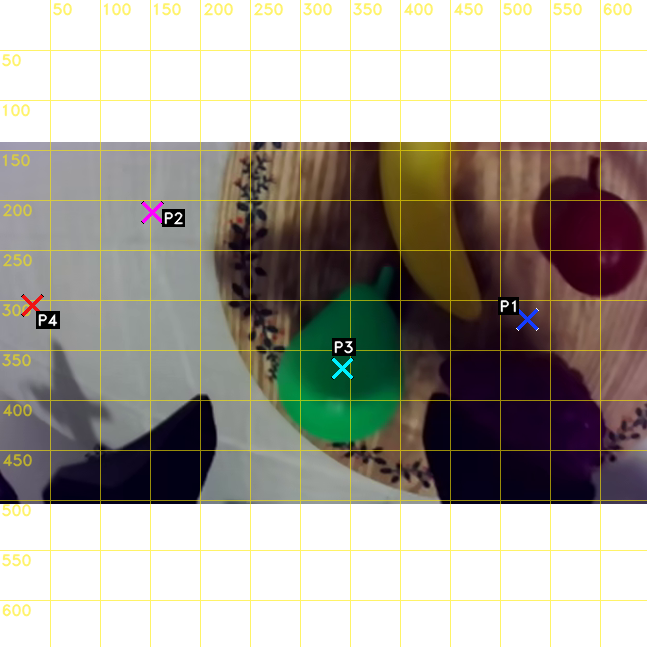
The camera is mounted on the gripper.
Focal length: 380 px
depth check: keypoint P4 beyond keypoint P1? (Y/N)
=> Y
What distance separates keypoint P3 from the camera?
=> About 6.8 in
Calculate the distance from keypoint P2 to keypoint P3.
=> About 6.8 in
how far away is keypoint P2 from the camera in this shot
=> About 9.1 in
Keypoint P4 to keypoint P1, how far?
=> About 18.7 in
